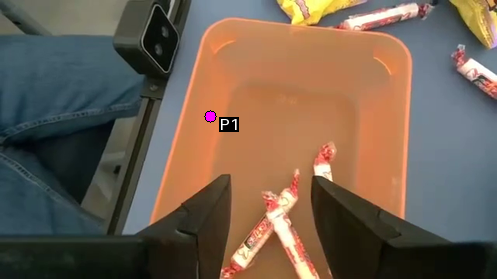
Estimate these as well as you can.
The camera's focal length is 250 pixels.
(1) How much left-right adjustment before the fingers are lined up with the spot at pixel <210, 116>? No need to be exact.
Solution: left: 4 cm
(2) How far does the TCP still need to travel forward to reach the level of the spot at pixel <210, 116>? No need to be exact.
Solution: ~8 cm
